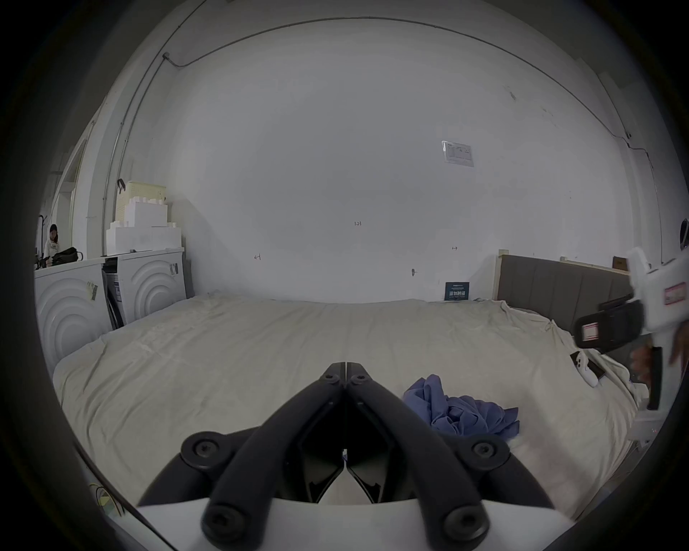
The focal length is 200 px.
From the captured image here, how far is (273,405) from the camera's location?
1.170 ft

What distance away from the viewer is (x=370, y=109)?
1024mm

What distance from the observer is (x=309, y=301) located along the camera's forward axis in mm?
1241

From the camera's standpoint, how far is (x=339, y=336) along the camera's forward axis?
70.9cm

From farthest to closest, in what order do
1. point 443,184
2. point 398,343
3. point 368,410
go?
point 443,184
point 398,343
point 368,410

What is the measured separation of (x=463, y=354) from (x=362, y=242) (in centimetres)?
81.5

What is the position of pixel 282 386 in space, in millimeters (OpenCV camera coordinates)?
(-149, 261, 423)

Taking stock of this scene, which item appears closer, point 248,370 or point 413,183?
point 248,370

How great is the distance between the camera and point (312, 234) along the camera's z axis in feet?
3.88

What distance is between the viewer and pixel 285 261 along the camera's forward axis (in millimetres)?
1218

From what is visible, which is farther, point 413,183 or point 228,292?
point 228,292

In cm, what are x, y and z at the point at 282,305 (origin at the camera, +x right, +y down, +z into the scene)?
(-33.8, 16.1, 105.7)

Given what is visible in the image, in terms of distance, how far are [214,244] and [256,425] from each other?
1305mm

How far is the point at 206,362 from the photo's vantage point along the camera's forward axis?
46.3cm

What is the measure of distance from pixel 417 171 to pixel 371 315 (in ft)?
2.91

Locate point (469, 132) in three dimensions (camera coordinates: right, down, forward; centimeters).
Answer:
(84.3, -97.6, 98.8)

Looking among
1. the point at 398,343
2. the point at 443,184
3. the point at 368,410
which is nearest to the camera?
the point at 368,410

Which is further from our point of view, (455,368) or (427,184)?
(427,184)

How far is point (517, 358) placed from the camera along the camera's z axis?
0.45m

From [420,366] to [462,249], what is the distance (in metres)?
0.91

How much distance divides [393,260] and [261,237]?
2.722ft

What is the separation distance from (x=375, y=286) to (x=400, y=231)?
0.36 metres

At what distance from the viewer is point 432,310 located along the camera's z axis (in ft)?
3.18
